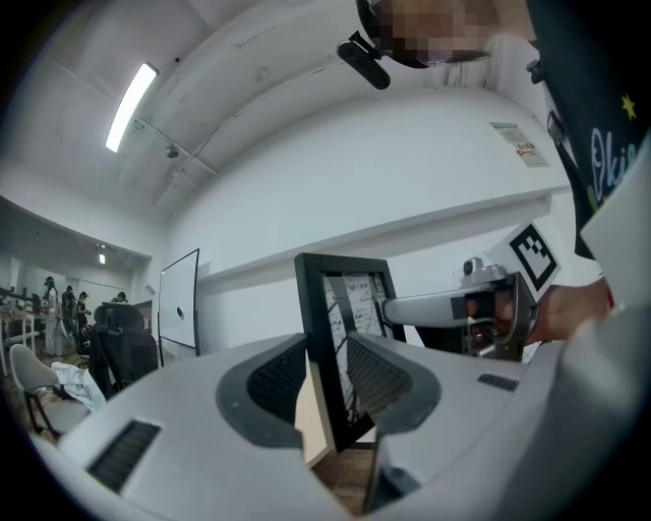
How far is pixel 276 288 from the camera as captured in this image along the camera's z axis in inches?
44.46

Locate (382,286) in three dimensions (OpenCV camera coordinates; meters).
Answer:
(0.059, 0.028, 0.155)

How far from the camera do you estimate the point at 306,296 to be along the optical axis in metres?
0.112

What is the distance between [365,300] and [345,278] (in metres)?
0.030

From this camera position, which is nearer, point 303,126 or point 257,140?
point 303,126

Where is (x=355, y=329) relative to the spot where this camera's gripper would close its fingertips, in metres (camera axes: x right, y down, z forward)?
(0.017, 0.006, 0.013)

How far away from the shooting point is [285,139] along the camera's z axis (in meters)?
1.361

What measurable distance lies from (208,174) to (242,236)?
1.649 m

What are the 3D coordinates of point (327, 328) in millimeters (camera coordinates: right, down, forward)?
(0, 53, 112)

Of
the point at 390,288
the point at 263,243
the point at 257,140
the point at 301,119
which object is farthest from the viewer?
the point at 257,140

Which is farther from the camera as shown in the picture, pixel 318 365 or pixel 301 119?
pixel 301 119

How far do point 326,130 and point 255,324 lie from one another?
181.5 centimetres

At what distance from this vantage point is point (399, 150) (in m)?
0.872

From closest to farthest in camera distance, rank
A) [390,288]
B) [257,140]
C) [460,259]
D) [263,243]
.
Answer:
[390,288], [460,259], [263,243], [257,140]

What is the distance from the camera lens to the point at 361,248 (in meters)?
0.948

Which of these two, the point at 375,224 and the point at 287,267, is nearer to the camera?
the point at 375,224

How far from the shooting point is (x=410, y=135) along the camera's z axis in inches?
34.11

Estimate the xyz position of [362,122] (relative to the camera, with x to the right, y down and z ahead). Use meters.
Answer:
(0.311, -1.193, 1.052)

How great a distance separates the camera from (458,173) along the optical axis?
0.696 m

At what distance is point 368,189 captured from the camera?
2.891ft

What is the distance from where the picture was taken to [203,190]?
1841mm

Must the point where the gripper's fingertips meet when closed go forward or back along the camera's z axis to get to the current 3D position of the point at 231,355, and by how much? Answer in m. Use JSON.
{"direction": "back", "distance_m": 0.042}

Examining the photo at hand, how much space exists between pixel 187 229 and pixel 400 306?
2.668 m

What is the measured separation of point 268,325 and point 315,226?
824mm

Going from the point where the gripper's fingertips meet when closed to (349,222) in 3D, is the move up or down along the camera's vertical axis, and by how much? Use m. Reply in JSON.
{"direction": "up", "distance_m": 0.271}

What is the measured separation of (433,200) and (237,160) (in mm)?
2228

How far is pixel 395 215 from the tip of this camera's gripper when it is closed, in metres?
0.825
